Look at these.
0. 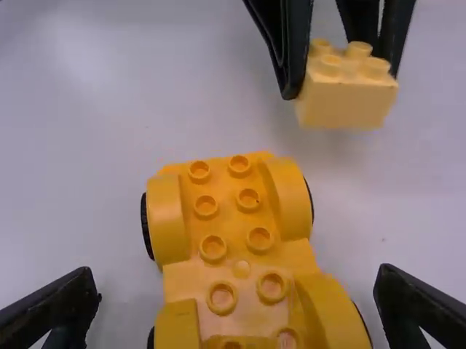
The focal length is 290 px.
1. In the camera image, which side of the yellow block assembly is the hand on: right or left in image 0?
left
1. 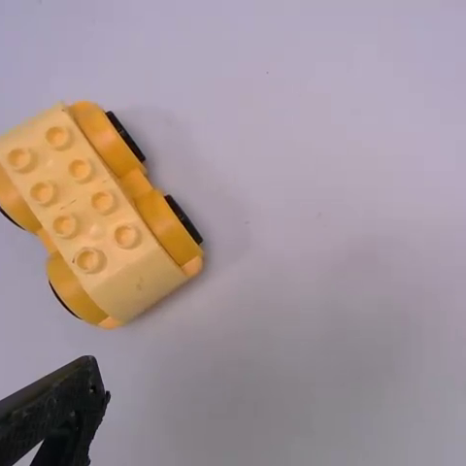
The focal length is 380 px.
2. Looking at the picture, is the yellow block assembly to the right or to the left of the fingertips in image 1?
left
